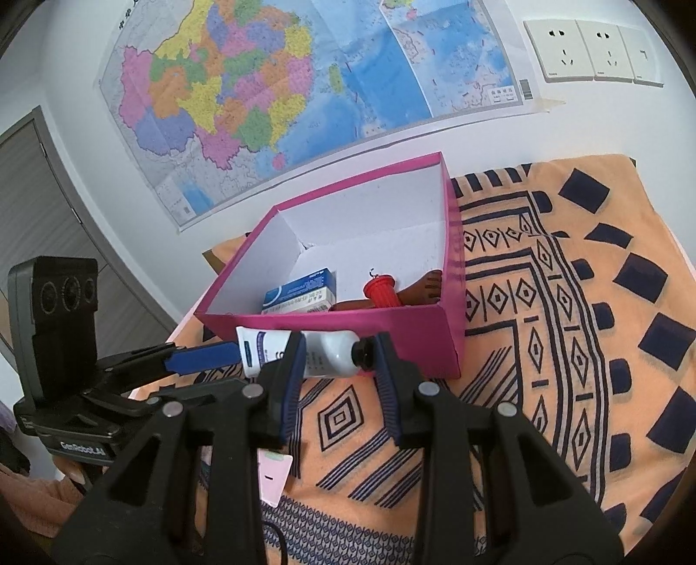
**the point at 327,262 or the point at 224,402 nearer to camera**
The point at 224,402.

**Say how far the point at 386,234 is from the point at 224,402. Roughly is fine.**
~37 cm.

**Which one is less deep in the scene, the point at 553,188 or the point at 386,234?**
The point at 553,188.

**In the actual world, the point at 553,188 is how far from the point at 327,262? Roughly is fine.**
~36 cm.

